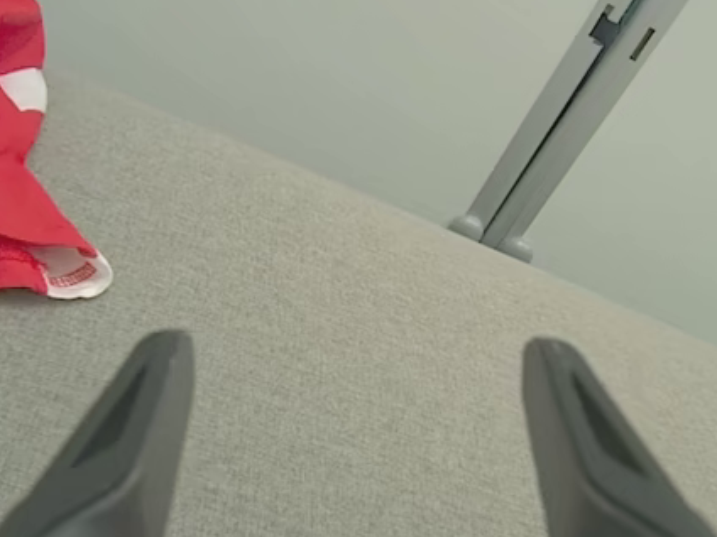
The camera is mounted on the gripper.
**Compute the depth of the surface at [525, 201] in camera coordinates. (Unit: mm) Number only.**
943

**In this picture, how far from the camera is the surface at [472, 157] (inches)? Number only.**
35.8

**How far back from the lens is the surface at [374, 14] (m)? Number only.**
0.829

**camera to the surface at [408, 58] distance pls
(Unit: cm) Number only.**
85.3

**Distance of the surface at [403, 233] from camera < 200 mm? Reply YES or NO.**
NO.

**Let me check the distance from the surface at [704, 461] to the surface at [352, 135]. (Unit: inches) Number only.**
21.5

